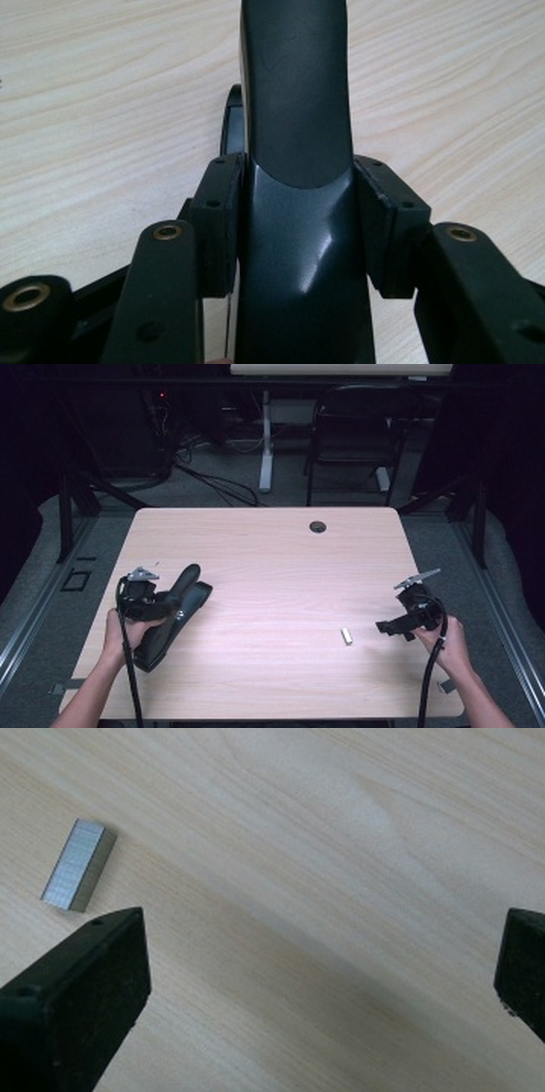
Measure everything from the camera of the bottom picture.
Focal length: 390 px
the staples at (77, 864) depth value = 145 mm.
